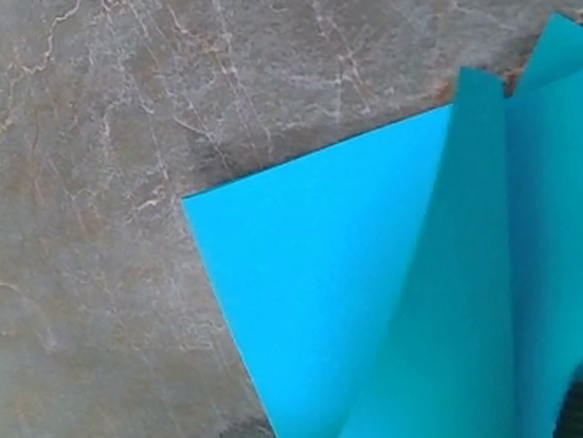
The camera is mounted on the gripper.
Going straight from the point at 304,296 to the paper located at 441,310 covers 3.9 centimeters.
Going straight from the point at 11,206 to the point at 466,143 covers 15.4 centimeters.
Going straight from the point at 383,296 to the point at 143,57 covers 6.5 centimeters.
